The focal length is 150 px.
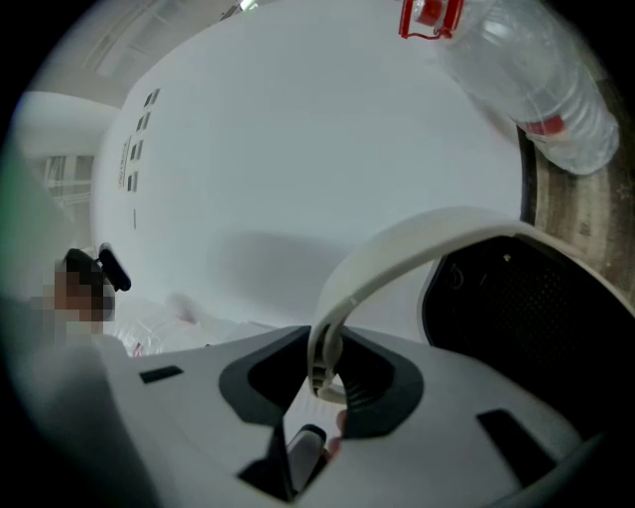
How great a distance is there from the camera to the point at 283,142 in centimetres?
24.6

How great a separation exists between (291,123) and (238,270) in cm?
33.8

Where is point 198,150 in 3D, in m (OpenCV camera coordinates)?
(-0.303, -0.254, 0.260)

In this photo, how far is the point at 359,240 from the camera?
0.281m

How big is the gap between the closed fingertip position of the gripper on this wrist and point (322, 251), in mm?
197

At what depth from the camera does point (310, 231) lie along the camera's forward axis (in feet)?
0.943

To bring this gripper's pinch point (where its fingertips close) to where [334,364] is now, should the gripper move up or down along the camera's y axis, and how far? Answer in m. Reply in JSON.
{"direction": "down", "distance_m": 0.028}

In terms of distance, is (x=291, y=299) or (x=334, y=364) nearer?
(x=334, y=364)

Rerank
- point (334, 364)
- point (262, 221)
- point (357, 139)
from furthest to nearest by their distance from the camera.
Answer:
point (262, 221)
point (357, 139)
point (334, 364)

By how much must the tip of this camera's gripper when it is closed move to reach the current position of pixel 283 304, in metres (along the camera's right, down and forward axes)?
(-0.086, 0.065, 0.230)

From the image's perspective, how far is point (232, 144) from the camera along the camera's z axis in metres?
0.253

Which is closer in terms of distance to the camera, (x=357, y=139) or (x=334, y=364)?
(x=334, y=364)

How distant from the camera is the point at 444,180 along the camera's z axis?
0.759 ft

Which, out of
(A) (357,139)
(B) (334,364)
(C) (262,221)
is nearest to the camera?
(B) (334,364)

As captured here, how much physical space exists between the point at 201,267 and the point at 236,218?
7.30 inches

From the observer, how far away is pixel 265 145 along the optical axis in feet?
0.820

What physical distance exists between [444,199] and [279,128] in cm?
35.6

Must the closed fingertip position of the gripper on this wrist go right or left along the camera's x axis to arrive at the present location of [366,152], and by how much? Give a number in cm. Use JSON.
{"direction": "right", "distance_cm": 8.7}

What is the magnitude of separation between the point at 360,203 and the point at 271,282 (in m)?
0.251

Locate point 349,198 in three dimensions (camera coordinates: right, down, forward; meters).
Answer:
(0.049, -0.101, 0.264)

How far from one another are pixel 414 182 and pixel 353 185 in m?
0.118

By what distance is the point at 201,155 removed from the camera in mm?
263

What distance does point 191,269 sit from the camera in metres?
0.348

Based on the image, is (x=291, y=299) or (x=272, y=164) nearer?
(x=272, y=164)

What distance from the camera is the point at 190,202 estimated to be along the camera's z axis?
29.7 centimetres

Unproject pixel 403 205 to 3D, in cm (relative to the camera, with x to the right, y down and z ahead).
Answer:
(15.2, -9.1, 25.6)

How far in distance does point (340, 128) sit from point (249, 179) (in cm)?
20.5
